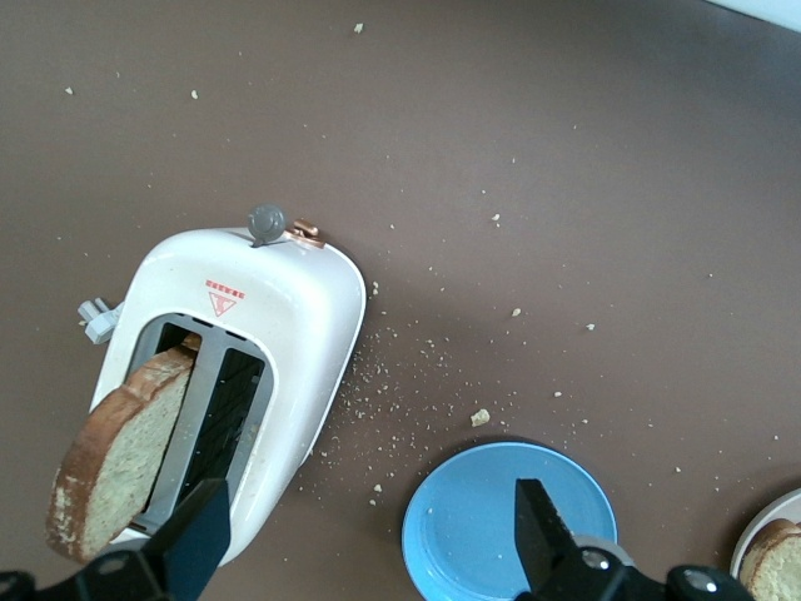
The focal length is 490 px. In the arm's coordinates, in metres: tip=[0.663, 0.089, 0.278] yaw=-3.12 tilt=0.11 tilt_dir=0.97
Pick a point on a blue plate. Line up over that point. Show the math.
Blue plate: at (459, 556)
Going straight down, the gripper lands at: (413, 318)
Gap right in the picture ≈ 0.043 m
Gap up in the picture ≈ -0.237 m
Picture right, in the arm's axes = (cos(yaw), sin(yaw)) = (cos(-3.12), sin(-3.12)) = (-1.000, -0.022)
Picture up, in the arm's axes = (-sin(yaw), cos(yaw)) = (0.022, -1.000)
Move = gap right × picture right + gap up × picture up = 0.043 × (-1.000, -0.022) + (-0.237) × (0.022, -1.000) = (-0.048, 0.236) m
Target = tip + move = (0.663, 0.089) + (-0.048, 0.236) = (0.615, 0.325) m
Distance to move = √((-0.048)² + 0.236²) = 0.241 m
Lined up already (within 0.02 m)? 0.241 ≥ 0.02, so no
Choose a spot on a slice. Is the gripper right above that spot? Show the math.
Slice: at (107, 475)
Going straight down, the gripper lands at: (413, 318)
Gap right in the picture ≈ -0.146 m
Gap up in the picture ≈ -0.035 m
Picture right, in the arm's axes = (cos(yaw), sin(yaw)) = (cos(-3.12), sin(-3.12)) = (-1.000, -0.022)
Picture up, in the arm's axes = (-sin(yaw), cos(yaw)) = (0.022, -1.000)
Move = gap right × picture right + gap up × picture up = -0.146 × (-1.000, -0.022) + (-0.035) × (0.022, -1.000) = (0.145, 0.038) m
Target = tip + move = (0.663, 0.089) + (0.145, 0.038) = (0.808, 0.127) m
Distance to move = √(0.145² + 0.038²) = 0.150 m
Lined up (within 0.02 m)? 0.150 ≥ 0.02, so no
